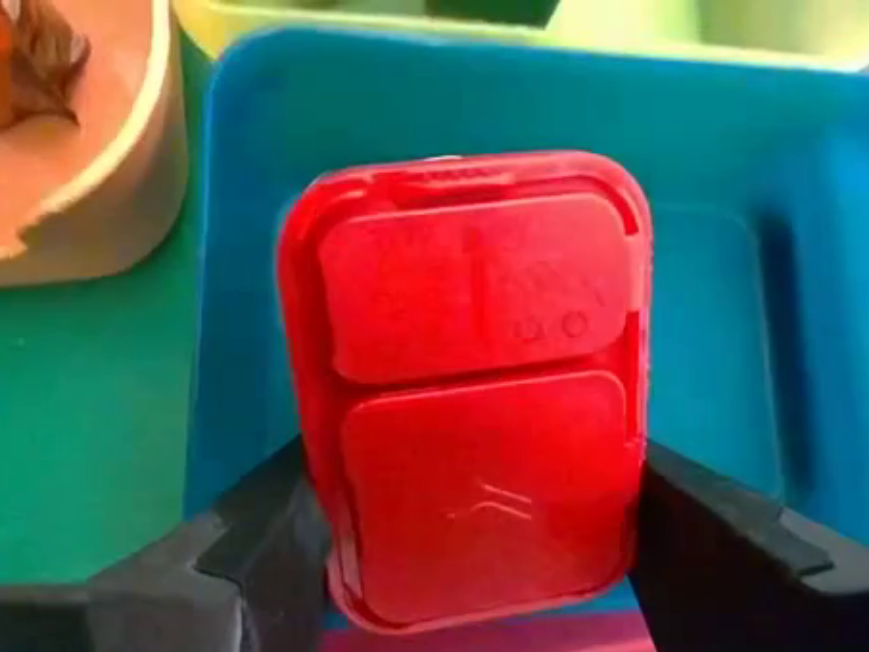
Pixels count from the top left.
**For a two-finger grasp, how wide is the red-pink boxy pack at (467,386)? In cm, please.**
Close to 4.6 centimeters.

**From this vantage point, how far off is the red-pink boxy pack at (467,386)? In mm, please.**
The camera is 78 millimeters from the red-pink boxy pack at (467,386).

